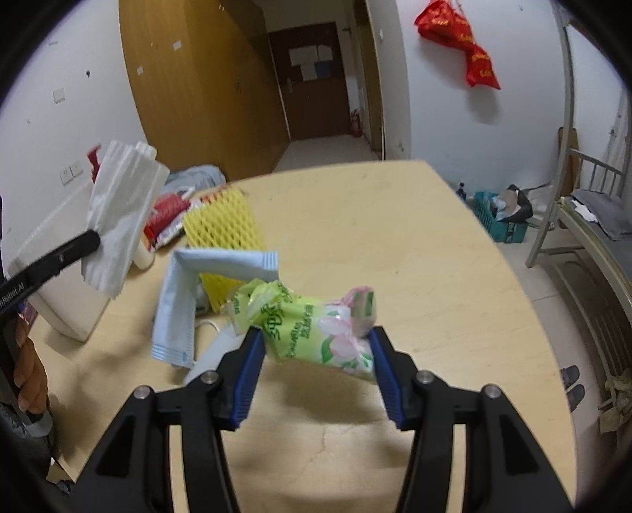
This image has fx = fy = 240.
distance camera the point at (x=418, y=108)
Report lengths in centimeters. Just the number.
109.6
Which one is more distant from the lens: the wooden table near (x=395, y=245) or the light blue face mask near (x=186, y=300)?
wooden table
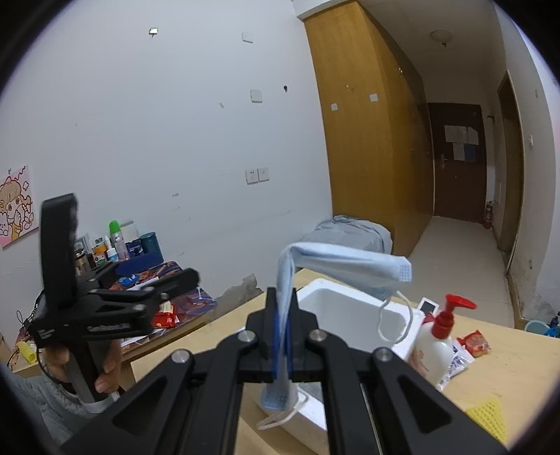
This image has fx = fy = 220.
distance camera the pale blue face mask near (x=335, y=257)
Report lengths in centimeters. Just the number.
10.5
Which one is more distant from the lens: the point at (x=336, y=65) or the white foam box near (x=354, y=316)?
point at (x=336, y=65)
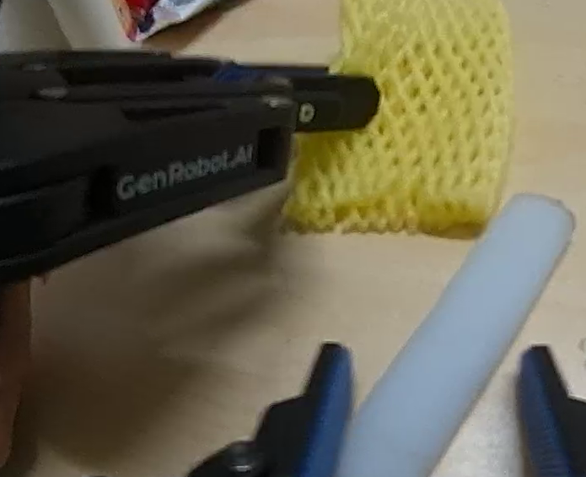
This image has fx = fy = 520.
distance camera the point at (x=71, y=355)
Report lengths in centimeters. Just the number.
16.8
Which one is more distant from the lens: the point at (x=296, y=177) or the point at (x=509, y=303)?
point at (x=296, y=177)
